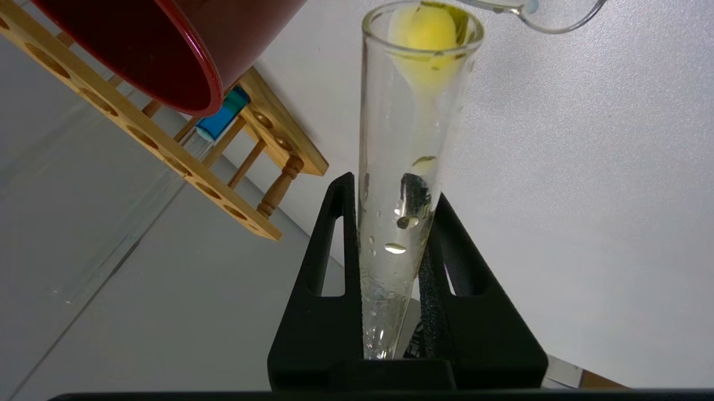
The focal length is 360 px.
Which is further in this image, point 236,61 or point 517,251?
point 517,251

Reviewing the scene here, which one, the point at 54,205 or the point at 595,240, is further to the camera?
the point at 54,205

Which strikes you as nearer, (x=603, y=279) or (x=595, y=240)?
(x=595, y=240)

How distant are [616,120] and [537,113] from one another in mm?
31

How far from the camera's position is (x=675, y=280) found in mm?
220

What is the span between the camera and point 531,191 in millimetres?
220

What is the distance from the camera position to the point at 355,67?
8.15 inches

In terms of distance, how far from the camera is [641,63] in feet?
0.416

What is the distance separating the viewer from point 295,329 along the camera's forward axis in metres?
0.074

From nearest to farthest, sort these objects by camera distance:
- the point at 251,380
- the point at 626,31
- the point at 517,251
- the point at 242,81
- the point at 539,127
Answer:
the point at 626,31, the point at 539,127, the point at 242,81, the point at 517,251, the point at 251,380

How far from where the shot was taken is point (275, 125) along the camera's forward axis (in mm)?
294

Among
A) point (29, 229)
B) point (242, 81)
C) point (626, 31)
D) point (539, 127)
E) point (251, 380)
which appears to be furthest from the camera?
point (251, 380)

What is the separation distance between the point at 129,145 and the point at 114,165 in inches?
1.11

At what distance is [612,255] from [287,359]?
0.245m

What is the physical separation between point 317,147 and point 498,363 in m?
0.273

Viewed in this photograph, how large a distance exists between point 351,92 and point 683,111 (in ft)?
0.526

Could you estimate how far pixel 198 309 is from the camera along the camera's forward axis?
0.523 metres

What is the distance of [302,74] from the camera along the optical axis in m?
0.238

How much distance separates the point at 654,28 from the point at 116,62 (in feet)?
0.624

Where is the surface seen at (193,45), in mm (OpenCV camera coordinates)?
(-41, -39, 92)

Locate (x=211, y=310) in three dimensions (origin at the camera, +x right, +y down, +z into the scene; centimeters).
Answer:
(-21.3, 17.0, 53.9)

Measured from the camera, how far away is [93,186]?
394 mm

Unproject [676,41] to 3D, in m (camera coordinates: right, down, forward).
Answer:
(0.105, -0.051, 0.116)
